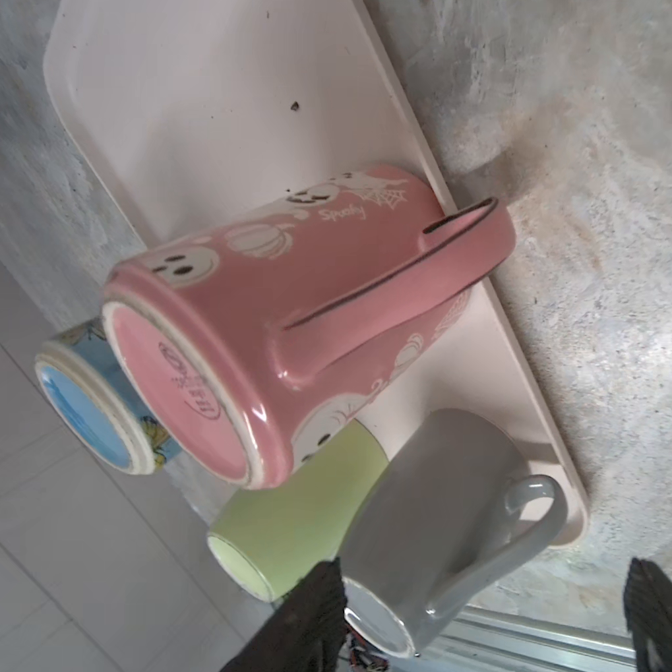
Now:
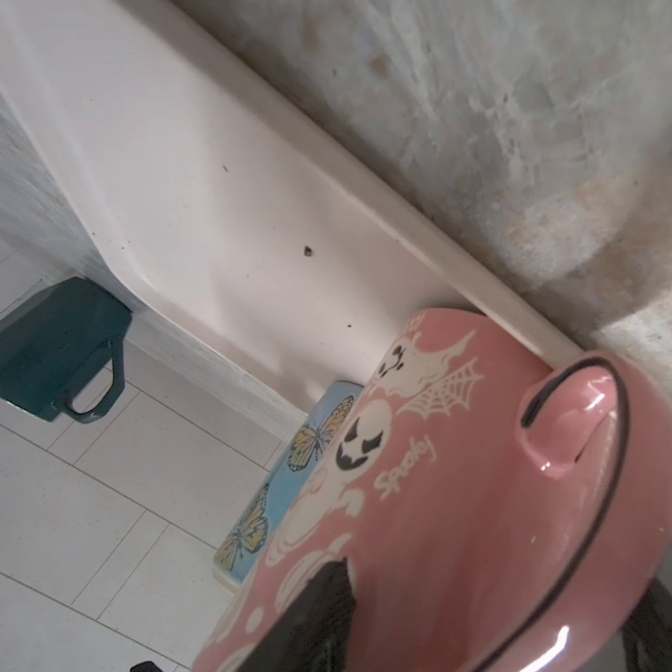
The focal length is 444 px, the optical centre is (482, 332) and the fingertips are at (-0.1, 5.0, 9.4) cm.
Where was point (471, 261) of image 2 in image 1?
[426, 144]
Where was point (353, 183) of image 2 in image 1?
[383, 58]
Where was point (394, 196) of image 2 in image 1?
[398, 80]
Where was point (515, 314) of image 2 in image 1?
[440, 186]
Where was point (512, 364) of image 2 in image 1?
[426, 206]
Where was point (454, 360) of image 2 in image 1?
[391, 186]
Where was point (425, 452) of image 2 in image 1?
[358, 213]
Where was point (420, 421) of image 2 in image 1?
[359, 199]
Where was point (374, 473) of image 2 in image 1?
[320, 208]
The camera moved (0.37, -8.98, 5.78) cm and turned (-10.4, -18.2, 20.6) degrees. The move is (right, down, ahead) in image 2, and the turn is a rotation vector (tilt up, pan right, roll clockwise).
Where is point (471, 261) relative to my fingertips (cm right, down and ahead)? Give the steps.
Same point in image 1: (426, 144)
Lens distortion: small
Without the rotation = (426, 144) rotated by (10.4, 18.2, -20.6) degrees = (483, 54)
Shift in y = 54 - 261 = -207 px
Pixels from centre = 54 - 332 = -278 px
Depth = (focal length * move down - pixels from centre * move ahead) / shift = (444 * (-8.98) - (-278) * 5.78) / (-207) = (-3987.12 - (-1606.84)) / (-207) = -2380.28 / (-207) = 11.5 cm
Right of the camera = (x - centre x) * depth / focal length = (471 - 482) * 11.5 / 444 = -0.3 cm
Down from the camera = (y - centre y) * depth / focal length = (261 - 332) * 11.5 / 444 = -1.8 cm
From the fingertips = (right, down, depth) - fingertips = (-0.3, -1.8, 11.5) - (-0.1, 5.0, 9.4) = (-0.2, -6.8, 2.1) cm
Between the fingers? no
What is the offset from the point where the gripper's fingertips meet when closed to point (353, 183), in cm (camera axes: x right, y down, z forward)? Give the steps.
Same point in image 1: (383, 58)
Lens distortion: small, but non-square pixels can throw off triangulation
Depth by eye ~ 10.8 cm
Right of the camera ~ -3.2 cm
Down from the camera ~ -3.4 cm
From the fingertips = (right, down, depth) - fingertips = (-3.2, -3.4, 10.8) - (-0.1, 5.0, 9.4) = (-3.1, -8.4, 1.4) cm
Between the fingers? no
